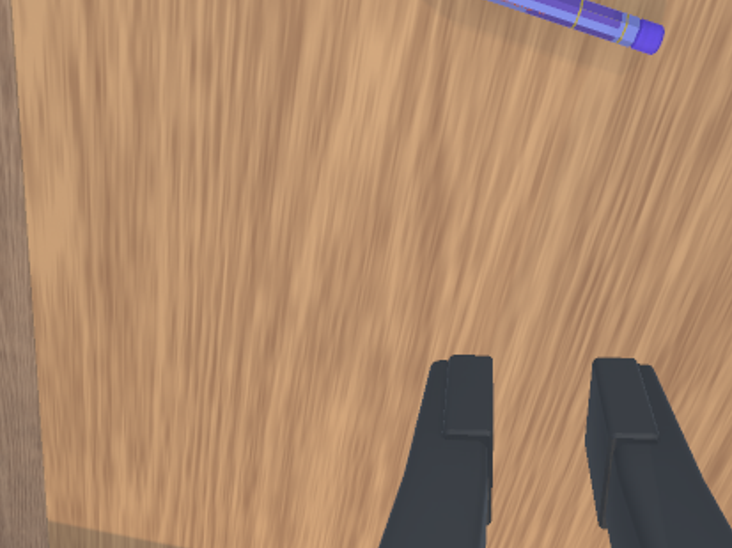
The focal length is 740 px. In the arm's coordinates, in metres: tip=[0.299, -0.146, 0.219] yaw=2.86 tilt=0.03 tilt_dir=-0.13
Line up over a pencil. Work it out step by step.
Pencil: at (546, 2)
Spot straight below the gripper: (524, 102)
Offset right in the image ≈ 0.006 m
Offset up in the image ≈ 0.039 m
Image right, in the arm's axes = (cos(yaw), sin(yaw)) = (cos(2.86), sin(2.86)) = (-0.961, 0.278)
Image up, in the arm's axes = (-sin(yaw), cos(yaw)) = (-0.278, -0.961)
Move = offset right × image right + offset up × image up = 0.006 × (-0.961, 0.278) + 0.039 × (-0.278, -0.961) = (-0.017, -0.036) m
Target = tip + move = (0.299, -0.146) + (-0.017, -0.036) = (0.282, -0.182) m
Distance to move = √((-0.017)² + (-0.036)²) = 0.040 m
Lined up before moving (within 0.02 m)? 0.040 ≥ 0.02, so no
